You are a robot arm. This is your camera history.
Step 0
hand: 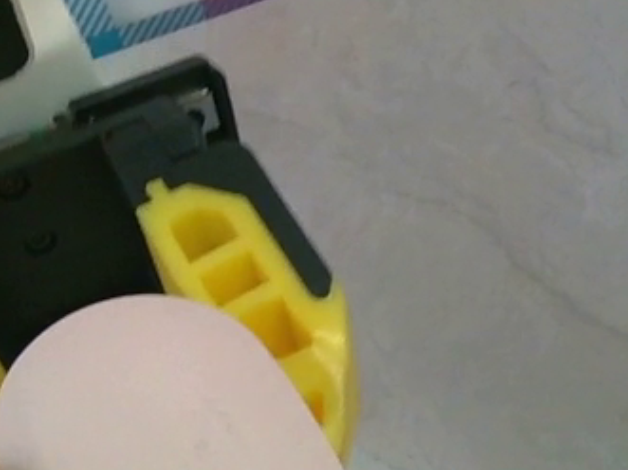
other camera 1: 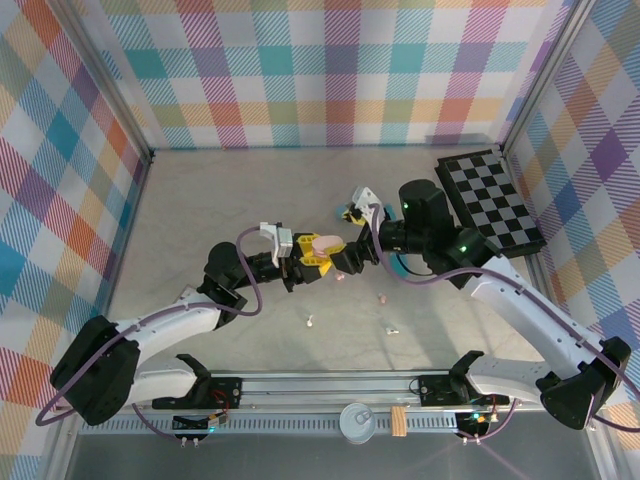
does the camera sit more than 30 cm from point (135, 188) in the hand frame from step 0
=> No
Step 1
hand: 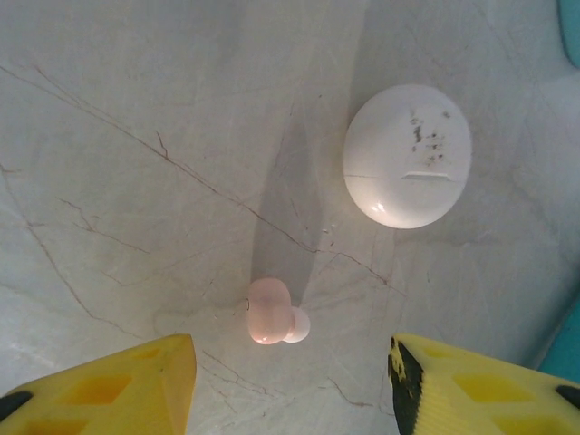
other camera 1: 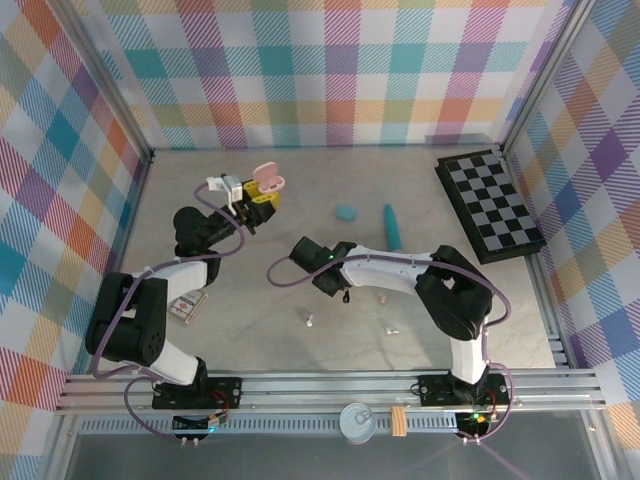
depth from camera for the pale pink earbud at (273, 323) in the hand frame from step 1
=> 11.2 cm
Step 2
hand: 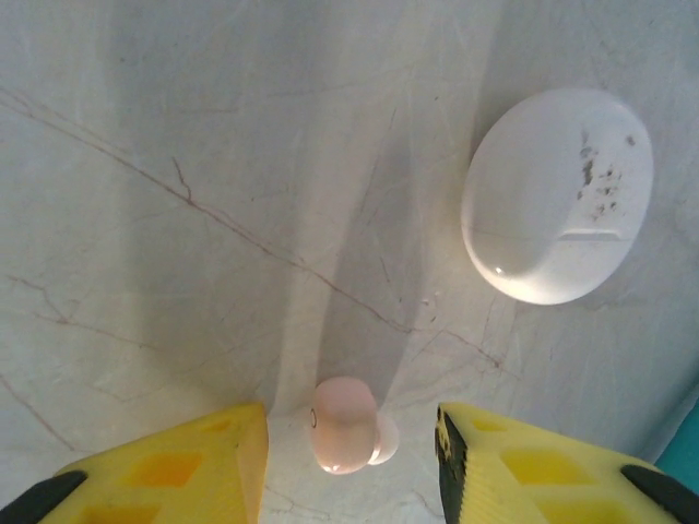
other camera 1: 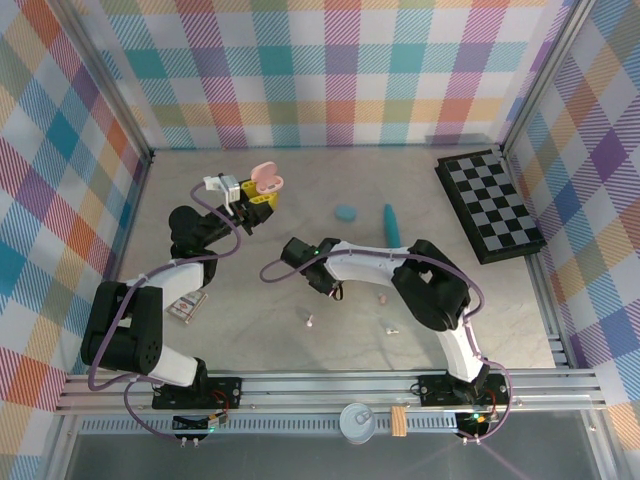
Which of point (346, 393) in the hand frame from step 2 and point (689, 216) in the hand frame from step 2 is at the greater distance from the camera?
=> Point (689, 216) in the hand frame from step 2
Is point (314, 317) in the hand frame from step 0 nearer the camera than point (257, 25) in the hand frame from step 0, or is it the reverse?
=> Point (314, 317) in the hand frame from step 0
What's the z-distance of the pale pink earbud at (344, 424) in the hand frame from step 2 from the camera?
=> 9.2 cm
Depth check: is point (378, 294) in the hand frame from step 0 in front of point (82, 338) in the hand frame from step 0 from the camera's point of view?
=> No
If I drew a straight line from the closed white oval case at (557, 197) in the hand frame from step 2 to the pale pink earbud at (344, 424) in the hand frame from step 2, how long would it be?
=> 6.5 cm
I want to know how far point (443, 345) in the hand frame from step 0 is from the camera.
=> 45.1 cm
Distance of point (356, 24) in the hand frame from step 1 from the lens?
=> 12.2 cm
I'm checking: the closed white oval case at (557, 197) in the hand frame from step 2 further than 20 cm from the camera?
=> No
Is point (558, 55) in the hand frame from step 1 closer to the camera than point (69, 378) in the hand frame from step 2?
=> No
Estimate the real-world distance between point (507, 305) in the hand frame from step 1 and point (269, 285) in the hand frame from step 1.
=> 13.6 cm
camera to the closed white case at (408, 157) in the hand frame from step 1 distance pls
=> 11.3 cm
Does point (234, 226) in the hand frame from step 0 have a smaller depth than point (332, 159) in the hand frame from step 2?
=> No
